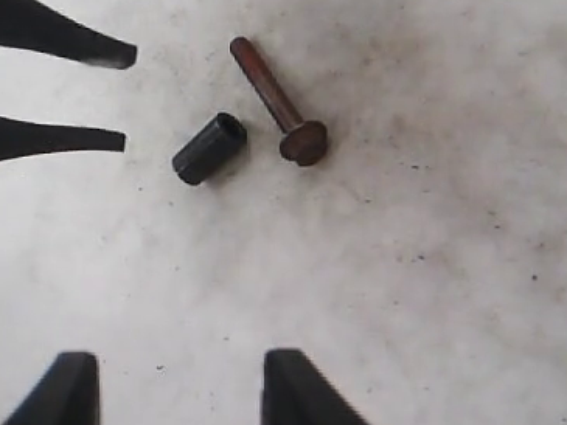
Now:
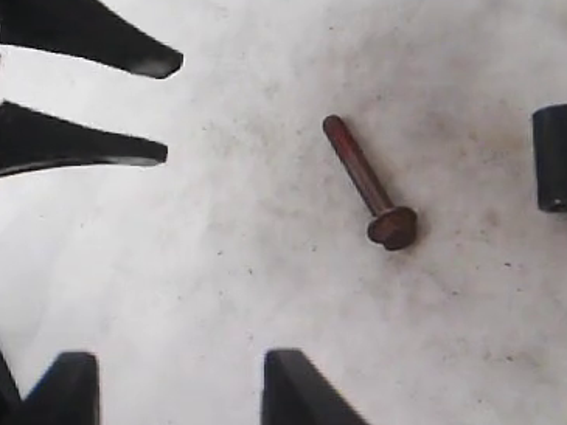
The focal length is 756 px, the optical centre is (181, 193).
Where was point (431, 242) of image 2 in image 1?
[341, 153]
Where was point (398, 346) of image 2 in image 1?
[317, 260]
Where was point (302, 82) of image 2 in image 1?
[207, 6]
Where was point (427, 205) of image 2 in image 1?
[336, 117]
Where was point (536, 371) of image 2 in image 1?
[448, 267]
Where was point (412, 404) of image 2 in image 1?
[334, 314]
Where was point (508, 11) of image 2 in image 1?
out of view
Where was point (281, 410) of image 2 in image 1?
on the gripper
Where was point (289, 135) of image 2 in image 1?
[198, 62]
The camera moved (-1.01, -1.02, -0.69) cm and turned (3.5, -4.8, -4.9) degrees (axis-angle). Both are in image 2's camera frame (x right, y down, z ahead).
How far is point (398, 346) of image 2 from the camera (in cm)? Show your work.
Match in image 1: (317, 260)
Lens distortion: small
Without the rotation = (317, 260) rotated by (-3.5, 4.8, 4.9) degrees = (376, 323)
Parallax in y = 323 - 346 = -23 px
Pixels from centre = 323 - 193 = 130 px
Depth = (focal length * move down - pixels from centre * move ahead) / parallax = (756 * (-1.02) - 130 * (-0.69)) / (-23) = (-771.12 - (-89.7)) / (-23) = -681.42 / (-23) = 29.6 cm
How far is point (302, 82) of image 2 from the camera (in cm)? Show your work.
Match in image 1: (207, 6)
Lens distortion: small
Without the rotation = (207, 6) rotated by (-3.5, 4.8, 4.9) degrees = (284, 59)
Parallax in y = 59 - 82 = -23 px
Pixels from centre = 59 - 193 = -134 px
Depth = (focal length * move down - pixels from centre * move ahead) / parallax = (756 * (-1.02) - (-134) * (-0.69)) / (-23) = (-771.12 - 92.46) / (-23) = -863.58 / (-23) = 37.5 cm
